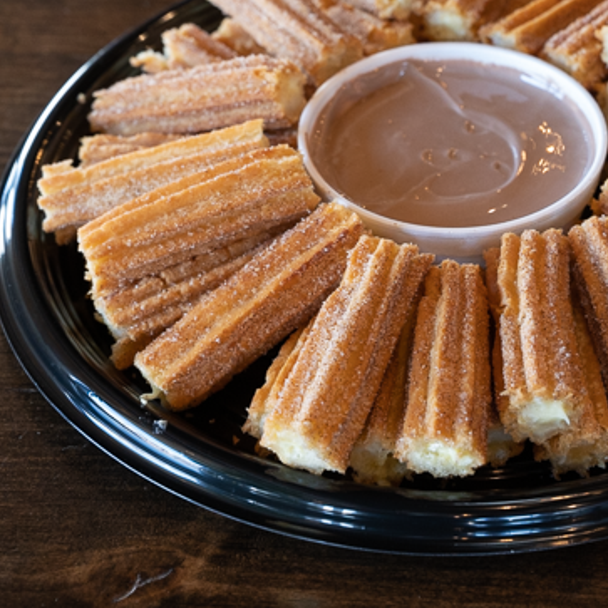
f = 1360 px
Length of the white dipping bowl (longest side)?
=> 12.0 cm
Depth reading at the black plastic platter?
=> 44.7 cm
